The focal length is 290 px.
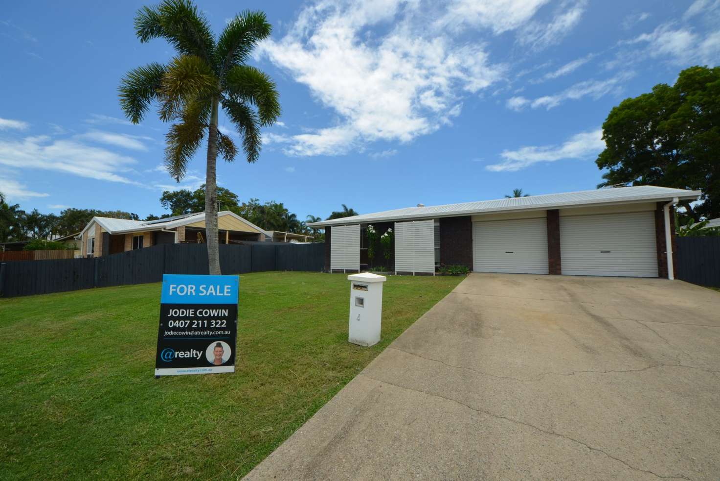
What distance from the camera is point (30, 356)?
3.90 m

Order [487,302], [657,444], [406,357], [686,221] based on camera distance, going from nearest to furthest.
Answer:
[657,444] < [406,357] < [487,302] < [686,221]

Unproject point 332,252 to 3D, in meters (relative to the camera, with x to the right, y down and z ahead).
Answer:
(-1.57, 0.65, 16.23)

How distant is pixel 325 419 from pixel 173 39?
37.9ft

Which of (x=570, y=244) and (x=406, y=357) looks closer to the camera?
(x=406, y=357)

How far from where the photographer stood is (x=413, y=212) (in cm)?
1566

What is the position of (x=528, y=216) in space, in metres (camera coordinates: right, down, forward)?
(7.14, -1.03, 12.17)

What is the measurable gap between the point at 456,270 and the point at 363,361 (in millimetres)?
9703

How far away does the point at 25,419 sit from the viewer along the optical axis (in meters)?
2.47

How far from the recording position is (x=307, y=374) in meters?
3.26

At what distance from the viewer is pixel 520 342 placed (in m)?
4.23

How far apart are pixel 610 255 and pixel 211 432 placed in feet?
45.0

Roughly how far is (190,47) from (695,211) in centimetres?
3594

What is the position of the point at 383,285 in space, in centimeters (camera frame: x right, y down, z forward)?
(89, 170, 1076)

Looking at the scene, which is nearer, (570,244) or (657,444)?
(657,444)

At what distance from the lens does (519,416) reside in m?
2.46

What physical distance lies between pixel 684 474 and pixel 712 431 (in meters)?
0.82

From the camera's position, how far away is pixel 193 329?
3.33 metres

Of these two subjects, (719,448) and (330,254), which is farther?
(330,254)

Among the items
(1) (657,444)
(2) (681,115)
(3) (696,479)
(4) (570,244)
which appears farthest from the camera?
(2) (681,115)

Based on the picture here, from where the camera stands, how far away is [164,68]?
9.29 metres

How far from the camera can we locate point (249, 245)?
1814 cm

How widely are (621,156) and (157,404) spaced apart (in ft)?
108
